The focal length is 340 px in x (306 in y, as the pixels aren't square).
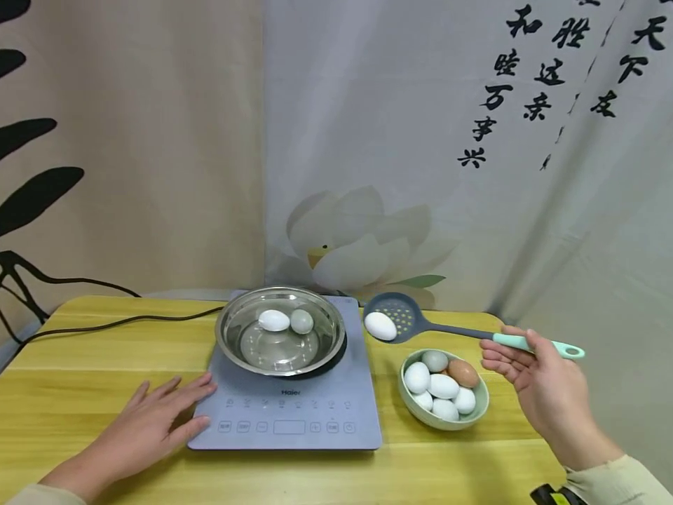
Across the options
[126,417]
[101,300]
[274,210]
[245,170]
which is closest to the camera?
[126,417]

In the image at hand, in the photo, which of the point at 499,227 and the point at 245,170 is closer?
the point at 245,170

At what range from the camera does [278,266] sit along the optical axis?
27.84 inches

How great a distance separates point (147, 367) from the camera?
0.59 meters

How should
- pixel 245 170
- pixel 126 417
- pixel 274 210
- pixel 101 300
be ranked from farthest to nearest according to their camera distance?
1. pixel 101 300
2. pixel 274 210
3. pixel 245 170
4. pixel 126 417

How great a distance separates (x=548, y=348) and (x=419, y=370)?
233 mm

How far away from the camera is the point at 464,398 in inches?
22.91

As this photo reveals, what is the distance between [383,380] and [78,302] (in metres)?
0.63

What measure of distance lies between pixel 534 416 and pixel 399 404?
26.1 cm

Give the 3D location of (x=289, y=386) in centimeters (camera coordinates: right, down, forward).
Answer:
(-7.7, 24.2, 54.7)

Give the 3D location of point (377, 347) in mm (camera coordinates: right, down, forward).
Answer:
(86, 223, 711)

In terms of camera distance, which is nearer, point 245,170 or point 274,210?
point 245,170

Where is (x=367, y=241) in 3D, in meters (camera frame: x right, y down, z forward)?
(0.064, -0.025, 0.702)

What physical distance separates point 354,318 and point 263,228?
0.27 meters

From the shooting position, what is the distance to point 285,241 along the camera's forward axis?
66.7cm

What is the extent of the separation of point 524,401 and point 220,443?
40.4 centimetres

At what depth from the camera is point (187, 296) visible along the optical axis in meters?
0.72

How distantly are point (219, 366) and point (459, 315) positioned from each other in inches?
22.85

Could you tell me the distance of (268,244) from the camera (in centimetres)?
66.8

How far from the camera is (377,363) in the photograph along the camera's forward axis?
26.36 inches

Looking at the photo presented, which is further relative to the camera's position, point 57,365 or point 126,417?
point 57,365

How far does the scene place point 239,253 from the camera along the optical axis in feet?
2.20

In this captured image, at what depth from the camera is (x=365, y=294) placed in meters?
0.80
